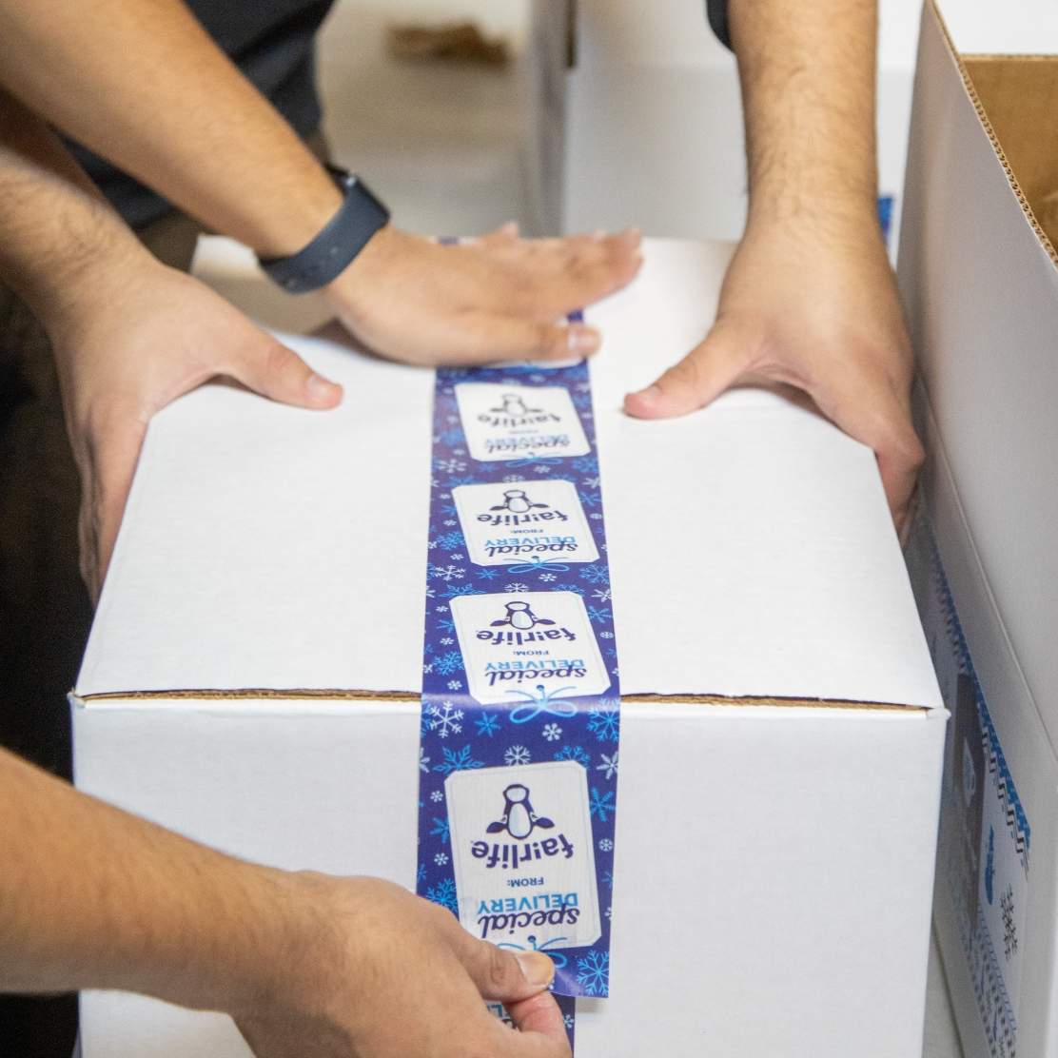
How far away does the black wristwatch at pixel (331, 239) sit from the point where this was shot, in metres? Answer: Roughly 1.045 m from the viewpoint.
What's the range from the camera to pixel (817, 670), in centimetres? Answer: Its depth is about 82.0 cm.
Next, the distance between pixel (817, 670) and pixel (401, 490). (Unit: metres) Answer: About 0.203 m apart.
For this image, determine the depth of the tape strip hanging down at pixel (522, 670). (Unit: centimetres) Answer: 81.9 cm or so.
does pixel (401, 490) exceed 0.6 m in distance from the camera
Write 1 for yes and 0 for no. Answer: 1
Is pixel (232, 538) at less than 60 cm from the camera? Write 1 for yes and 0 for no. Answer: 0
